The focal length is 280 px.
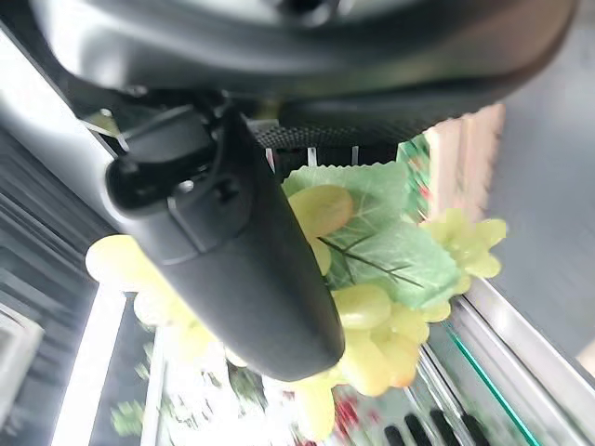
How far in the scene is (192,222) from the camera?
0.052 metres

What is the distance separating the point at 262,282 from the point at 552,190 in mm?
645

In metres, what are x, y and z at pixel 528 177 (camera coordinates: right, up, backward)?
(0.446, 0.104, -0.538)

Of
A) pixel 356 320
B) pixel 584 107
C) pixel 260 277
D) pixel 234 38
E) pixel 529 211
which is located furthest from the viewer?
pixel 529 211

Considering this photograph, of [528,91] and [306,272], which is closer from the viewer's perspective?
[306,272]

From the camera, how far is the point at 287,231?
6.7 centimetres

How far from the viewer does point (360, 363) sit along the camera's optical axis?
0.109 meters

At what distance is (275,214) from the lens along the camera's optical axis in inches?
2.46

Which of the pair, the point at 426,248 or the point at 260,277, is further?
the point at 426,248

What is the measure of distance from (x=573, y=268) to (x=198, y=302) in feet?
2.395

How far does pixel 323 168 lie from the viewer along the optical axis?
0.357 feet

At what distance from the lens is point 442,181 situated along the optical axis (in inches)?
23.52

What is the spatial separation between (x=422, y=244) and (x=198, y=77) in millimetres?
97

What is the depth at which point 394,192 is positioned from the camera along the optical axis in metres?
0.106

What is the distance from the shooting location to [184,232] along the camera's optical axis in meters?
0.053

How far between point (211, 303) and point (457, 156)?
0.624m

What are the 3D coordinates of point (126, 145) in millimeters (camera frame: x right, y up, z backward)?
(-31, 16, -52)
